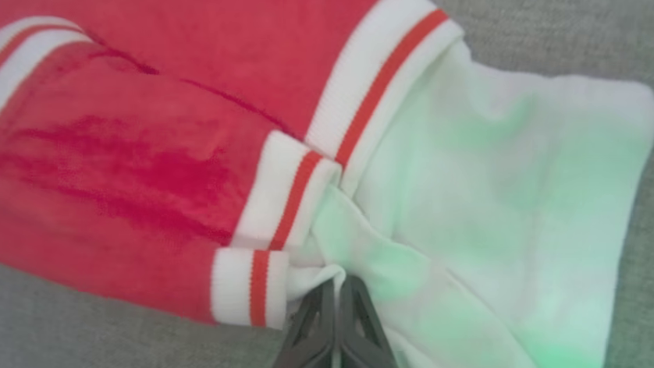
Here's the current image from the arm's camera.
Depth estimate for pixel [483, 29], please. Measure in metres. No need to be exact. Roughly 0.10 m from the viewpoint.
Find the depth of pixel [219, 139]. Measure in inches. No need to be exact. That's 4 in.
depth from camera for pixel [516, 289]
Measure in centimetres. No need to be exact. Estimated at 8 cm.
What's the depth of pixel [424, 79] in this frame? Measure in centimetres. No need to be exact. Depth: 9 cm.
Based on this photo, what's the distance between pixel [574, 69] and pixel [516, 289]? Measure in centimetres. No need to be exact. approx 5 cm
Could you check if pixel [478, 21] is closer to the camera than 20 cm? Yes
